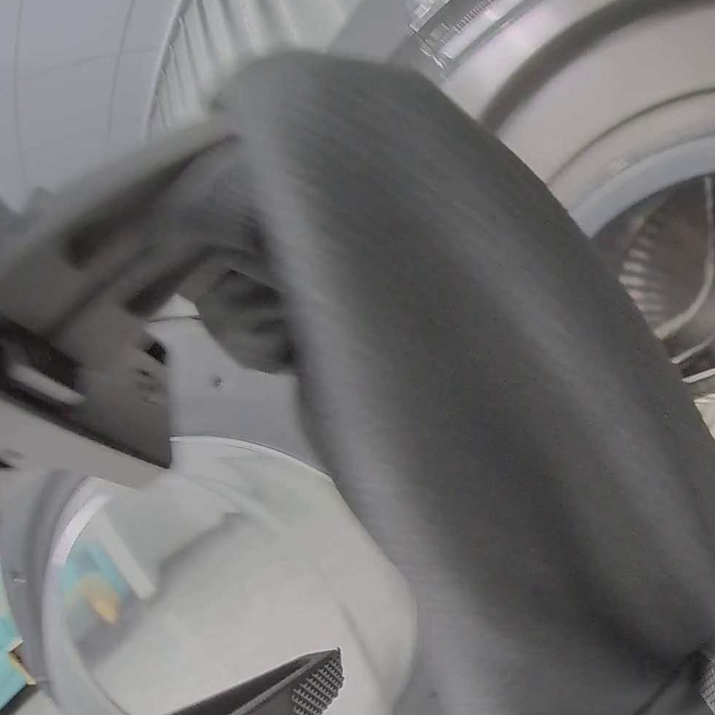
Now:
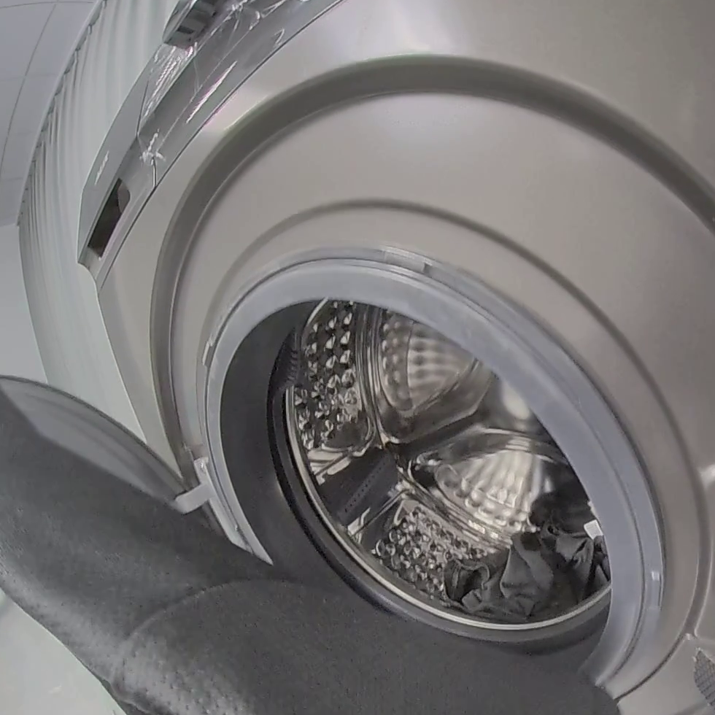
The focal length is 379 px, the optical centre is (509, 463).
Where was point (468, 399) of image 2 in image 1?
[695, 338]
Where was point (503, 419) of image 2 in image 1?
out of view
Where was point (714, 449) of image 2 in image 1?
out of view
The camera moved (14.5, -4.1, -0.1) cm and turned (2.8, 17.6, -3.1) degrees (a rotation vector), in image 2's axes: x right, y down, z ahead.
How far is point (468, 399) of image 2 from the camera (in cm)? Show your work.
Match in image 1: (695, 338)
Lens distortion: too large to triangulate
Depth ≈ 48.2 cm
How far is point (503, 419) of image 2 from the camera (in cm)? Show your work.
Match in image 1: out of view, so can't triangulate
Depth ≈ 47.8 cm
